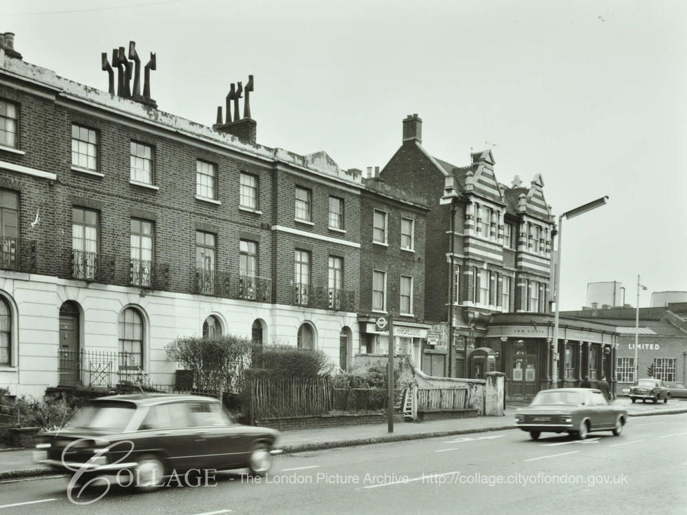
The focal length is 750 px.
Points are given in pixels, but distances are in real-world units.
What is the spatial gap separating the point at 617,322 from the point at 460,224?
42.9m

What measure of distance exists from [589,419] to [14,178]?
17.2m

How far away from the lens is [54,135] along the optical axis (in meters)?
22.3

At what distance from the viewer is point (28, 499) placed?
35.8 feet

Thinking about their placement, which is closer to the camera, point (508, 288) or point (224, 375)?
point (224, 375)

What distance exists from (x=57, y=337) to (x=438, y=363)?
23.0 m

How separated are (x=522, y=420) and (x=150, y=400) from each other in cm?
1193

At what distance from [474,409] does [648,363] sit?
49.6 meters

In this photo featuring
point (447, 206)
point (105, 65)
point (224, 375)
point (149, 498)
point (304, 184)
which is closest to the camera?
point (149, 498)

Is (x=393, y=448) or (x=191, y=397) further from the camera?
(x=393, y=448)

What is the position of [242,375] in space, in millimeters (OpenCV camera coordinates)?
(-3008, 3509, 22366)

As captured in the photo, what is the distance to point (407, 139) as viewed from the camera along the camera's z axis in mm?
45498

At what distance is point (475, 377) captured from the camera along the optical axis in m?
42.2

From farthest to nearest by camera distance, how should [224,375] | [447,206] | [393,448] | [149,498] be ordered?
[447,206] → [224,375] → [393,448] → [149,498]

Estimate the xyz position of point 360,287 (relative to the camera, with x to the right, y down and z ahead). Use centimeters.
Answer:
(80, 139, 3503)

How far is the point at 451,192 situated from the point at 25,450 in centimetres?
2936

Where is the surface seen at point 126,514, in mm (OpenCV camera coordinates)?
(-2754, 3257, 9560)

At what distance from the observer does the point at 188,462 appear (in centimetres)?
1186

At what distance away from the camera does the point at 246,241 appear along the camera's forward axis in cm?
2956

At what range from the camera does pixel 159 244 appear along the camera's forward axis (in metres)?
25.9

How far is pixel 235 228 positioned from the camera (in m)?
28.9

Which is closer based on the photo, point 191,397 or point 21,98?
point 191,397

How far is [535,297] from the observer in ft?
165
